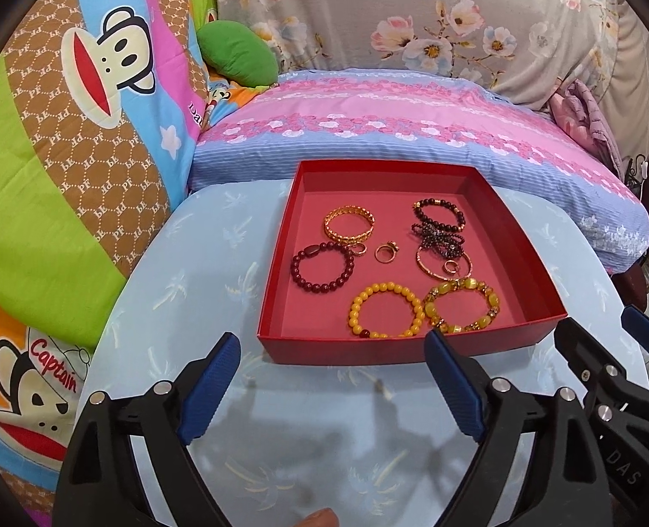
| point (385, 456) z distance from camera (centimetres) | 14 |
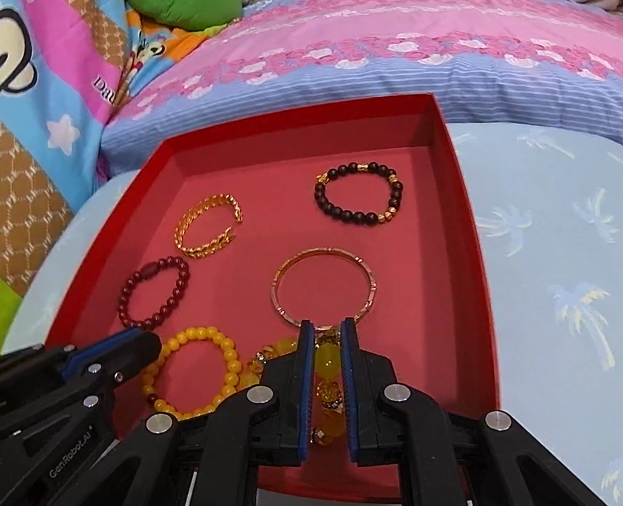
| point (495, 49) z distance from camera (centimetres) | 28 |
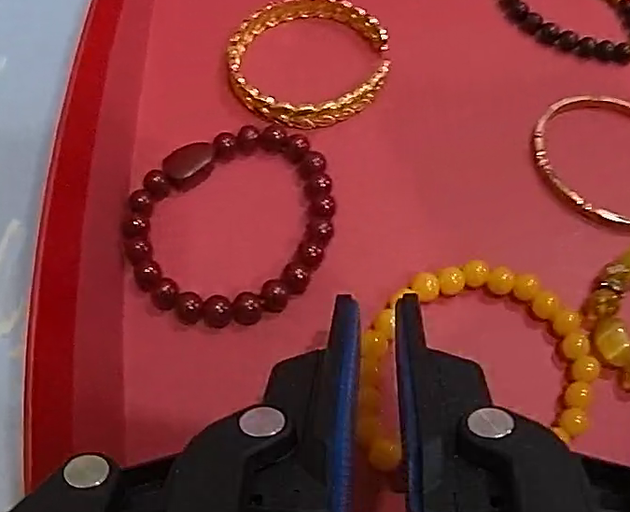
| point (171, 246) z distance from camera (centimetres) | 16 |
